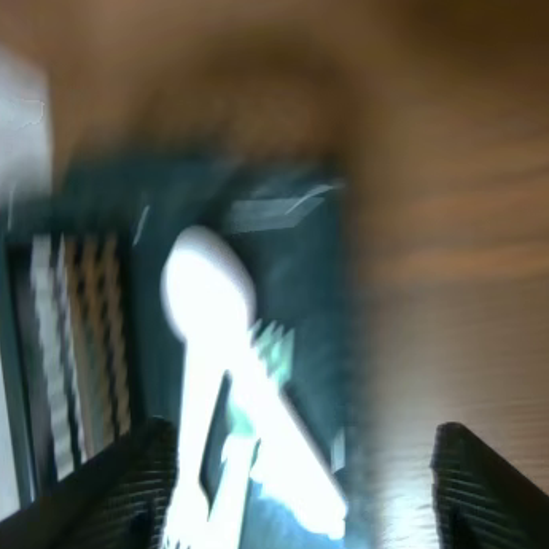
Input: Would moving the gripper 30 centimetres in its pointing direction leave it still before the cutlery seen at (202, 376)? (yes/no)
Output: no
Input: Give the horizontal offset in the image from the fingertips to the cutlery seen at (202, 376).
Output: left by 5.1 centimetres
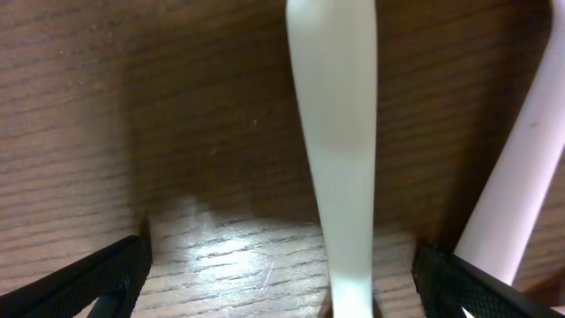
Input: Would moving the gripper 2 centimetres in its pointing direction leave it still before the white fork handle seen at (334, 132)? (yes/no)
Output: no
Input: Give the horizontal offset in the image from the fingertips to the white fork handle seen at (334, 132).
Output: right by 1.6 centimetres
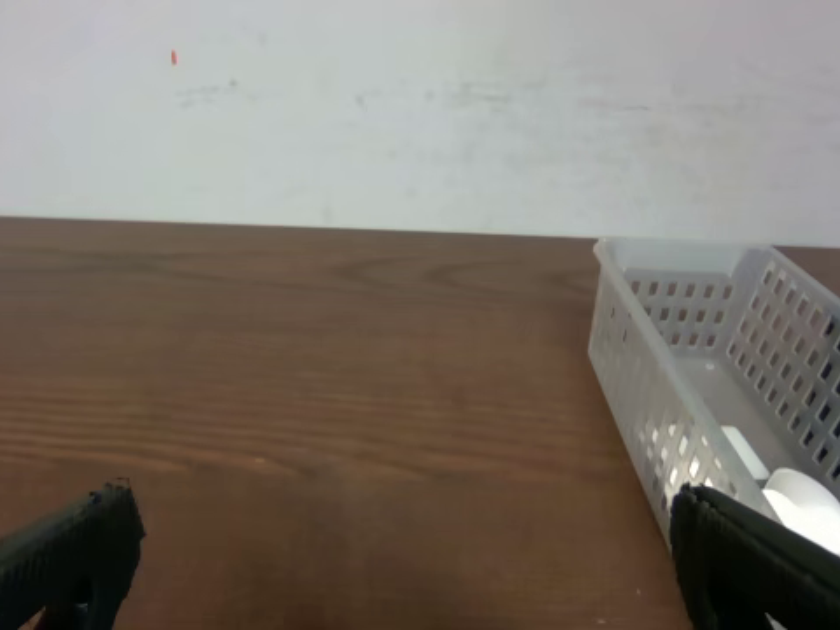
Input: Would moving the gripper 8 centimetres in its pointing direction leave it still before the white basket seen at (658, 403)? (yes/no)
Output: yes
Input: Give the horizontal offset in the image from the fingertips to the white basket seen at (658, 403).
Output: right by 13.4 centimetres
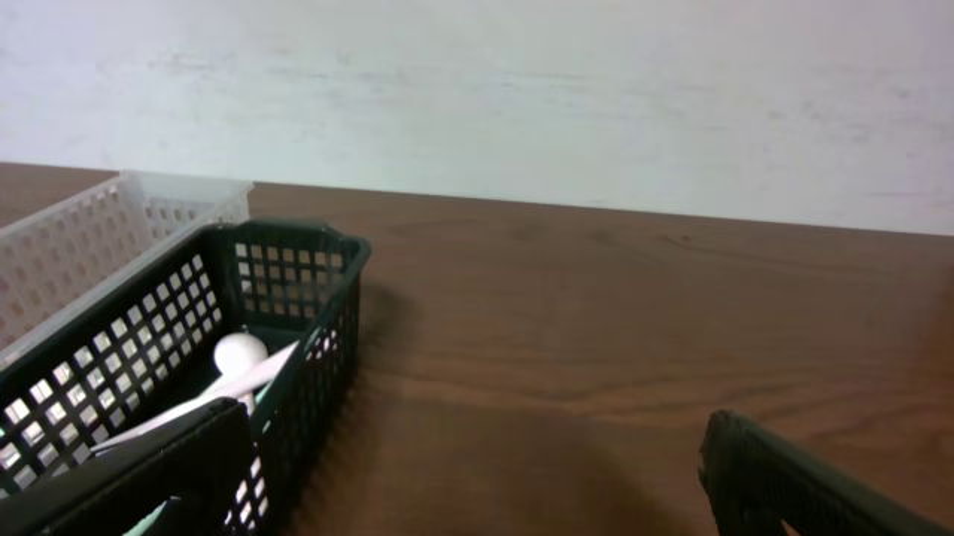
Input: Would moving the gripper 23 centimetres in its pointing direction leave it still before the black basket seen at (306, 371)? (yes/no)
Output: no
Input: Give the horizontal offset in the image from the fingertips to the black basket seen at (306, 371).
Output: left by 9.1 centimetres
